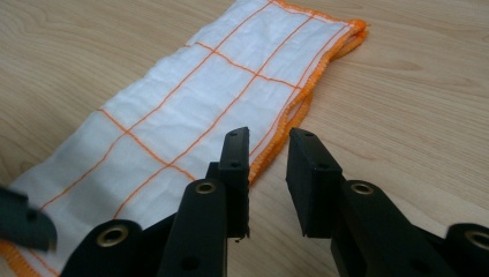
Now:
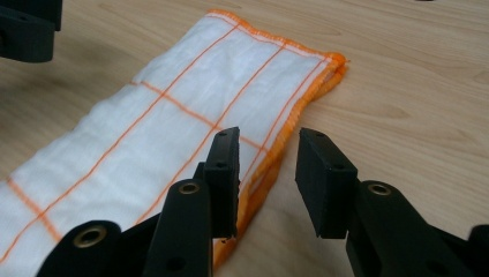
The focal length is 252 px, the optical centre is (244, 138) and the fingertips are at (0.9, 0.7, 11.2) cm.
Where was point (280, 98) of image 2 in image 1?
[311, 51]
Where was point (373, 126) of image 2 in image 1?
[389, 76]
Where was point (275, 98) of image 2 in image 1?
[306, 52]
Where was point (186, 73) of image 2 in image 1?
[231, 35]
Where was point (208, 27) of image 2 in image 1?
[247, 2]
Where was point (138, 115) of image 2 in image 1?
[195, 66]
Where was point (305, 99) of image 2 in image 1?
[331, 52]
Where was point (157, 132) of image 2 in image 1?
[211, 77]
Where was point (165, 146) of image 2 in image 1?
[217, 87]
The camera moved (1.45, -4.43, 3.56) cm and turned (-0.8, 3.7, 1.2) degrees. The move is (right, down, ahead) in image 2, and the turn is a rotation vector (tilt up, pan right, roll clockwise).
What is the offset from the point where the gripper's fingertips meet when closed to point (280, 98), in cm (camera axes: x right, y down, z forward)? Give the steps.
In image 1: (311, 51)
Lens distortion: small
With the camera's turn undone = (311, 51) rotated by (0.8, -3.7, -1.2) degrees = (292, 47)
Shift in y = 47 - 98 = -51 px
Pixels from centre = 47 - 138 = -91 px
Depth = (focal length · move down - pixels from centre · move ahead) / shift = (252 · (-4.43) - (-91) · 3.56) / (-51) = (-1116.36 - (-323.96)) / (-51) = -792.4 / (-51) = 15.5 cm
Right of the camera = (x - centre x) · depth / focal length = (280 - 244) · 15.5 / 252 = 2.2 cm
Down from the camera = (y - centre y) · depth / focal length = (98 - 138) · 15.5 / 252 = -2.5 cm
From the fingertips = (right, down, depth) - fingertips = (2.2, -2.5, 15.5) - (0.9, 0.7, 11.2) = (1.3, -3.2, 4.3) cm
Between the fingers? no
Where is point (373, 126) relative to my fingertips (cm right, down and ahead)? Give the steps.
In image 1: (389, 76)
Lens distortion: small
With the camera's turn undone = (389, 76) rotated by (0.8, -3.7, -1.2) degrees = (367, 72)
Shift in y = 72 - 126 = -54 px
Pixels from centre = 72 - 138 = -66 px
Depth = (focal length · move down - pixels from centre · move ahead) / shift = (252 · (-4.43) - (-66) · 3.56) / (-54) = (-1116.36 - (-234.96)) / (-54) = -881.4 / (-54) = 16.3 cm
Right of the camera = (x - centre x) · depth / focal length = (373 - 244) · 16.3 / 252 = 8.3 cm
Down from the camera = (y - centre y) · depth / focal length = (126 - 138) · 16.3 / 252 = -0.8 cm
From the fingertips = (right, down, depth) - fingertips = (8.3, -0.8, 16.3) - (0.9, 0.7, 11.2) = (7.4, -1.5, 5.1) cm
Between the fingers? no
